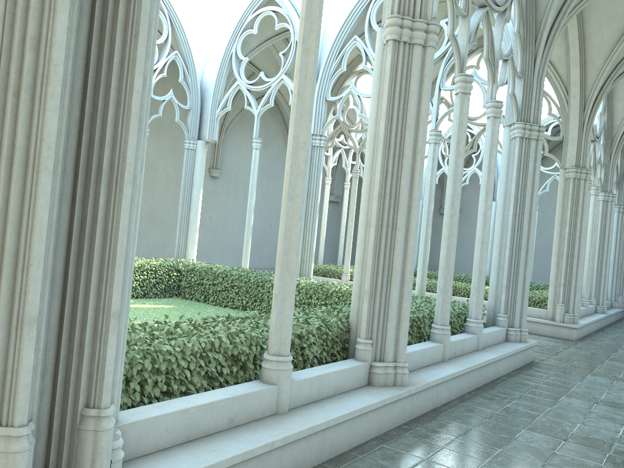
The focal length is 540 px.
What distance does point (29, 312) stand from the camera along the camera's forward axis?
2.36 meters

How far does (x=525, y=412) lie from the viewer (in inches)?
245

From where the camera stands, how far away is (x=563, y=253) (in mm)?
12907

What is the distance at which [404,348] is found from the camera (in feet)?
18.0

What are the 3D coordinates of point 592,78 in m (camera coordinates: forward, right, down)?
(12.66, 6.56, -3.63)

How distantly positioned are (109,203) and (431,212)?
27.3 feet

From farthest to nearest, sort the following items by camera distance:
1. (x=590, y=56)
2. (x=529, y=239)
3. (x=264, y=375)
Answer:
(x=590, y=56) → (x=529, y=239) → (x=264, y=375)

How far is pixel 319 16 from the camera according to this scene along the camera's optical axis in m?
4.32

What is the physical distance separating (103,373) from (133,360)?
0.97 m

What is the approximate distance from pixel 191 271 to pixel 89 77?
401 inches

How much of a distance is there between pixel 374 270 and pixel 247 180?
56.4 feet

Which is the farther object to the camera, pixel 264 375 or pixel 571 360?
pixel 571 360

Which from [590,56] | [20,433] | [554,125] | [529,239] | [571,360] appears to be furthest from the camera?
[554,125]

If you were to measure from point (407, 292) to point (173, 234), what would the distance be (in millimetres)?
14993

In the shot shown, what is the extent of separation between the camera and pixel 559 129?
23.7 m

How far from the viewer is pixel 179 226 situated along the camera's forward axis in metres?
14.1

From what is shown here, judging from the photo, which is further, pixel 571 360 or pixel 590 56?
pixel 590 56

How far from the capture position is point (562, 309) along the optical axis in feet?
42.1

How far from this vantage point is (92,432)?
266 cm

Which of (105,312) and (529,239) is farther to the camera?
(529,239)

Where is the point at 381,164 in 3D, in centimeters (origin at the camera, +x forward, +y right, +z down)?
(542, 70, -70)

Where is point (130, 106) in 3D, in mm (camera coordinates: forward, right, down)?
(2700, -906, -635)

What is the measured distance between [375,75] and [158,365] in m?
3.72
